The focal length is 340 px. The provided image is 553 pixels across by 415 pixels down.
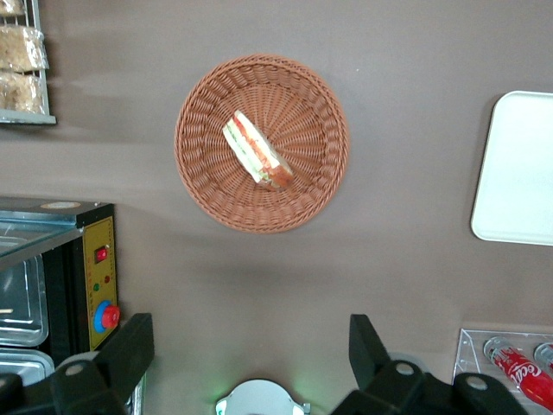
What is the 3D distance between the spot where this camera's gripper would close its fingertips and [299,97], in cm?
48.6

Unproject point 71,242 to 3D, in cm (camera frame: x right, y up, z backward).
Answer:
(-32.4, -4.8, -52.1)

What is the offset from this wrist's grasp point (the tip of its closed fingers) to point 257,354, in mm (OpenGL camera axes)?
(-31, -245, -532)

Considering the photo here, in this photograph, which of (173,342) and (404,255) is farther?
(173,342)

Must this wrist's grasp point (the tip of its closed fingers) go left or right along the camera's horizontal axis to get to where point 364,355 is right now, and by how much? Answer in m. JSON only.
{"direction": "right", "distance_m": 0.043}

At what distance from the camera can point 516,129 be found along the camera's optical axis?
583mm

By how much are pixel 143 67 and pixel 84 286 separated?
39.1 cm

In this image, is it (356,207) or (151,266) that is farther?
(151,266)

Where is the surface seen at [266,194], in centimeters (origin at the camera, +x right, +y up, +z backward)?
(-2.2, 3.3, -61.5)

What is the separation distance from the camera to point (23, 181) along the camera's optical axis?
0.643m

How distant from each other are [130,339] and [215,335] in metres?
0.607

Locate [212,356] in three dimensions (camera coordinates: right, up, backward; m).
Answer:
(-0.140, -0.303, -0.701)

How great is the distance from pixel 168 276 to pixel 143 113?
0.315 meters

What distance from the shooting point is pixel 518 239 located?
61.9 cm

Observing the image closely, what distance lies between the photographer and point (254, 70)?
0.548 metres

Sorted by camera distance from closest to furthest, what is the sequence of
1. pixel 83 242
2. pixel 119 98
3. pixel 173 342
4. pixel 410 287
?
pixel 83 242, pixel 119 98, pixel 410 287, pixel 173 342

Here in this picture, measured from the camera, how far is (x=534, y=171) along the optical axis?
596mm

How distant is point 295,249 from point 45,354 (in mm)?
481

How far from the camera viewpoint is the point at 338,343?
26.85 inches

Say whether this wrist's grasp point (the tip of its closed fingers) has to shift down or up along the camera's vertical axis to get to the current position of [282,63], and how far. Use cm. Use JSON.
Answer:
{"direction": "up", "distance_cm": 28.7}

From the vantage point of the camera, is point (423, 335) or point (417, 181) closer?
point (417, 181)

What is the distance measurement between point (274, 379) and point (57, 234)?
0.502 metres

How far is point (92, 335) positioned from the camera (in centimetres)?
58.3

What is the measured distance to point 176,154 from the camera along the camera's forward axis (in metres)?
0.568

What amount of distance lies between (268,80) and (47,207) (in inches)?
17.09

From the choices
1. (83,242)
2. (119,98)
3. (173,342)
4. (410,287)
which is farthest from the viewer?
(173,342)

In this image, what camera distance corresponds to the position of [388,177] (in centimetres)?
61.3
